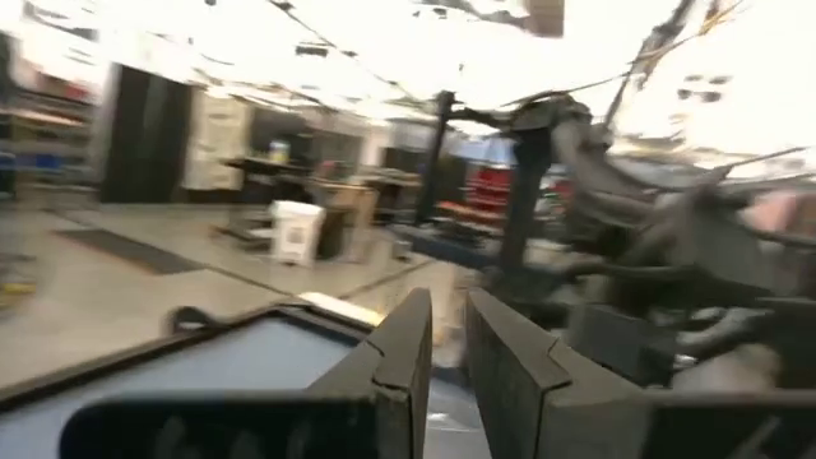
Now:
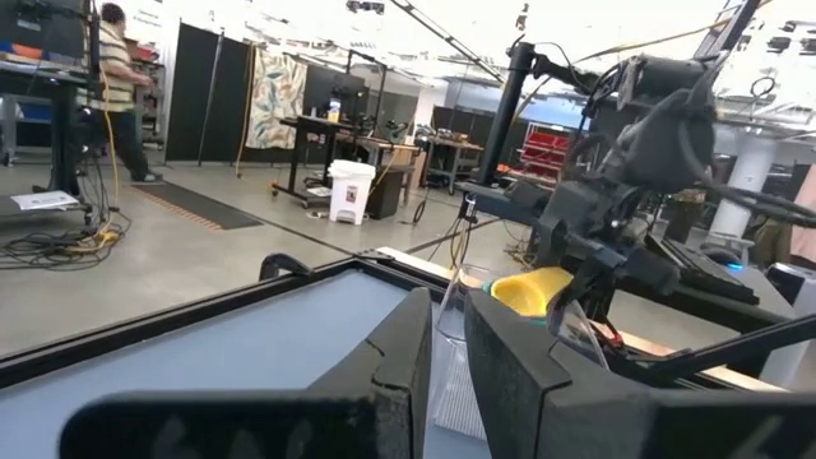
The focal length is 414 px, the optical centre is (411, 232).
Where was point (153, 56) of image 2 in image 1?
[83, 95]
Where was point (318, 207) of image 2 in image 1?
[262, 249]
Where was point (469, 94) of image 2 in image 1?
[416, 135]
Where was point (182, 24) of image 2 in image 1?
[119, 64]
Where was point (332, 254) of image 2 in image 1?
[269, 298]
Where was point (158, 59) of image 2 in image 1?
[89, 98]
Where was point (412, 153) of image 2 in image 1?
[359, 193]
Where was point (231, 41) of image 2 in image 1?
[170, 82]
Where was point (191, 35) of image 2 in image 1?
[128, 75]
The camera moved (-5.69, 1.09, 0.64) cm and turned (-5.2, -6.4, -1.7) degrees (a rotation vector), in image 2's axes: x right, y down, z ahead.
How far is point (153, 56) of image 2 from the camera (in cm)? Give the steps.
In image 1: (83, 95)
Lens distortion: small
Without the rotation = (83, 95) rotated by (5.2, 6.4, 1.7) degrees = (147, 56)
Disparity in x = 147 − 153 = -6 px, too small to triangulate
Estimated depth ≈ 444.7 cm
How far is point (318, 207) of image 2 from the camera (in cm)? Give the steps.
In image 1: (262, 249)
Lens distortion: small
Without the rotation = (262, 249) rotated by (5.2, 6.4, 1.7) degrees = (312, 208)
Disparity in x = 312 − 318 = -6 px, too small to triangulate
Estimated depth ≈ 437.6 cm
